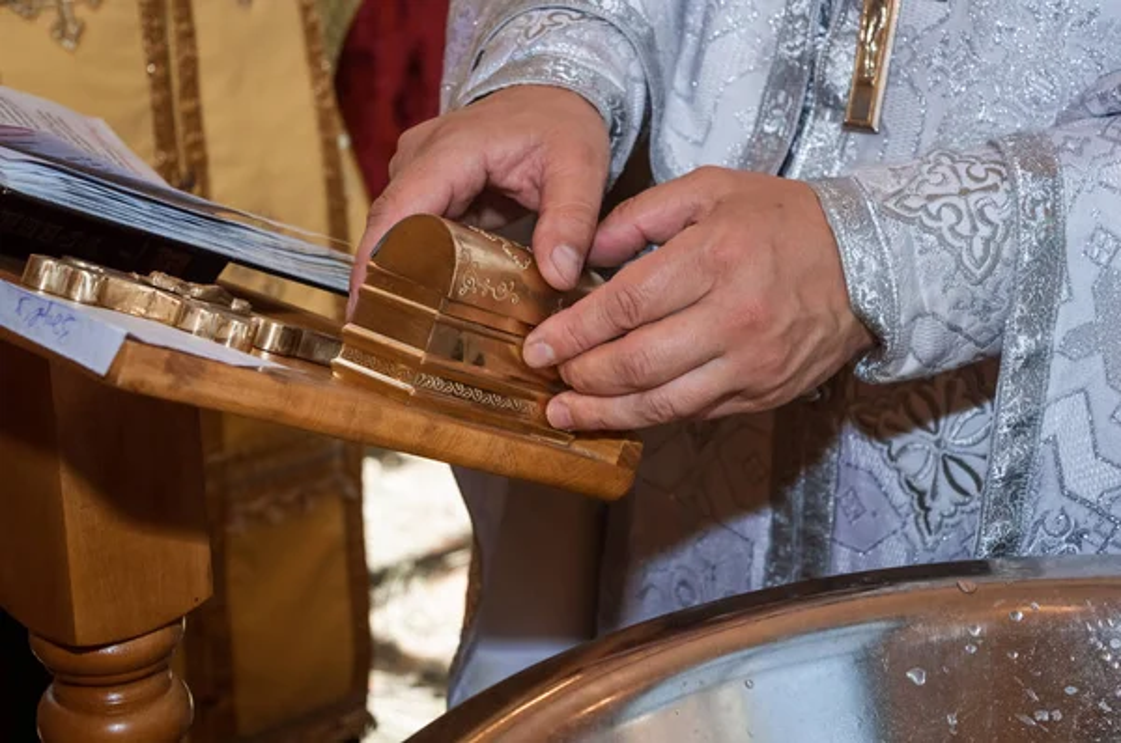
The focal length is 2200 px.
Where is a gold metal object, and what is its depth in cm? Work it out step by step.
Location: (180, 308)
Edges: (27, 264), (337, 350)
Apparent size = √((337 − 27)² + (350 − 264)²) = 322 px
Physical size ≈ 12.8 cm
Distance = focal length × physical size ÷ apparent size = 2200 × 12.8 ÷ 322 = 87.5 cm
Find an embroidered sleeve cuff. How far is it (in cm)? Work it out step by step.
Location: (927, 258)
Edges: (925, 376), (931, 154)
Apparent size = √((931 − 925)² + (376 − 154)²) = 222 px
Physical size ≈ 10.4 cm
Distance = focal length × physical size ÷ apparent size = 2200 × 10.4 ÷ 222 = 103.1 cm
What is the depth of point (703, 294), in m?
0.962
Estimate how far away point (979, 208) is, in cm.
103.0
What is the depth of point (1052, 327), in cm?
105.4
